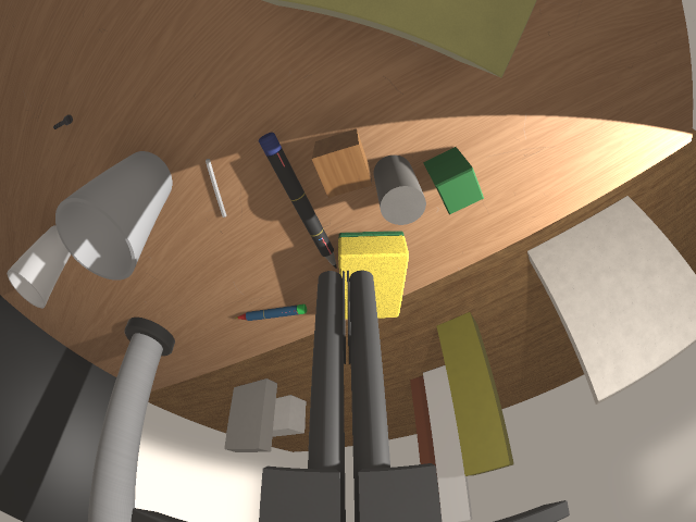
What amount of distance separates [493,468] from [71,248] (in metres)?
1.682

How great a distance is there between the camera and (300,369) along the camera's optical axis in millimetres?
2263

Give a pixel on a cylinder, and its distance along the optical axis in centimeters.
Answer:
(398, 190), 19.0 centimeters

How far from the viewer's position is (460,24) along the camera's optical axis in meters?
0.104

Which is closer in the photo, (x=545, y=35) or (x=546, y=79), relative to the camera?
(x=545, y=35)

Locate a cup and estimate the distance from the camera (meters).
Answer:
(125, 204), 0.161 meters

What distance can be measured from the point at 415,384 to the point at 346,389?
0.644 meters

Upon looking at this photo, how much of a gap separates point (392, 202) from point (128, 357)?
0.425 metres

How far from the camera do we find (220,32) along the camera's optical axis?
150 millimetres

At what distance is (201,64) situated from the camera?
0.165 metres

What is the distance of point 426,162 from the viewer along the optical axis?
0.225 metres

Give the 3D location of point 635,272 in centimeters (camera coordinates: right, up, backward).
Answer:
(133.4, -5.3, -92.8)

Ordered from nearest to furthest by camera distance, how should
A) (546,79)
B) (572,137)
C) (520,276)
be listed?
(546,79) → (572,137) → (520,276)

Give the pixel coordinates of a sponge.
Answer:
(380, 261)

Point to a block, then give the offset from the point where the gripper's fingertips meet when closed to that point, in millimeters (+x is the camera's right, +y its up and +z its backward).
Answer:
(342, 163), offset (-3, 78, -65)

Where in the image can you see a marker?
[297, 195]

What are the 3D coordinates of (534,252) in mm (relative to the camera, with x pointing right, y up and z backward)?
(989, 43, -1372)

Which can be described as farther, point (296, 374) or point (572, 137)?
point (296, 374)

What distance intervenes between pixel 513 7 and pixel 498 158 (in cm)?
14.4

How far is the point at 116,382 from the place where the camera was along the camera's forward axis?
12.23 inches

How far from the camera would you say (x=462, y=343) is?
65.54 inches

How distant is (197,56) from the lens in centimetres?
16.0
